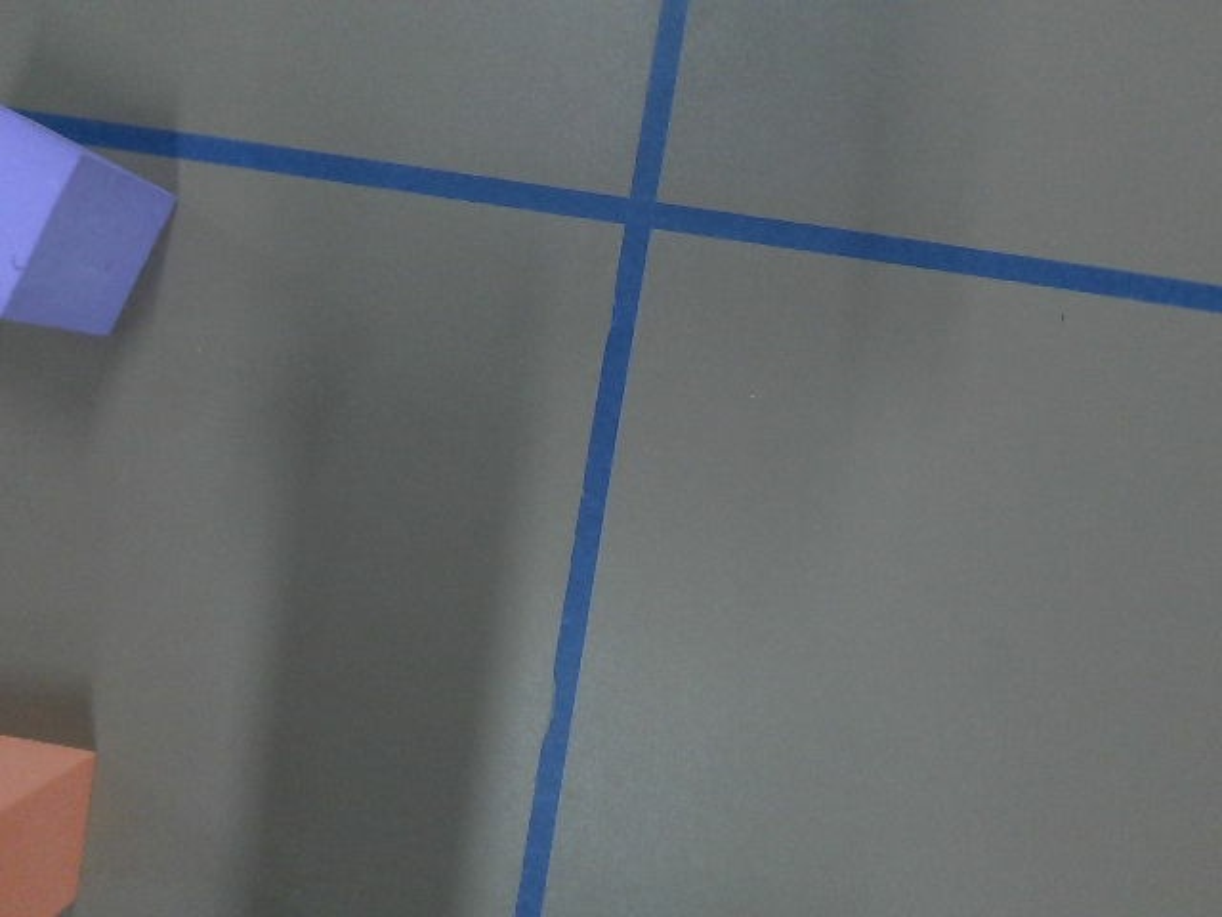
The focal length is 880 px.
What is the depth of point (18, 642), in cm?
34.7
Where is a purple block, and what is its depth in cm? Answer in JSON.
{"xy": [83, 220], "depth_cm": 29.7}
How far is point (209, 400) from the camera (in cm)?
34.3
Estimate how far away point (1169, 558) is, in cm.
33.8
